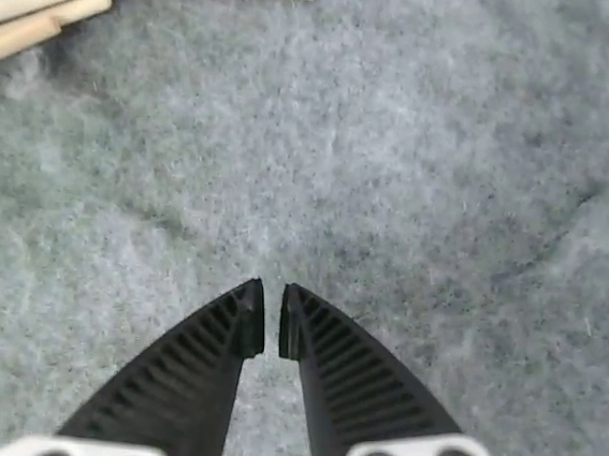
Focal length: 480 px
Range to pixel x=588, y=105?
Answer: 0.147 m.
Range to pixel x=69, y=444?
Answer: 0.074 m.
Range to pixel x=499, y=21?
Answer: 0.148 m.
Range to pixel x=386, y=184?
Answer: 0.149 m.
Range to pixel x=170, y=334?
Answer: 0.103 m.
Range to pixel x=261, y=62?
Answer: 0.151 m.
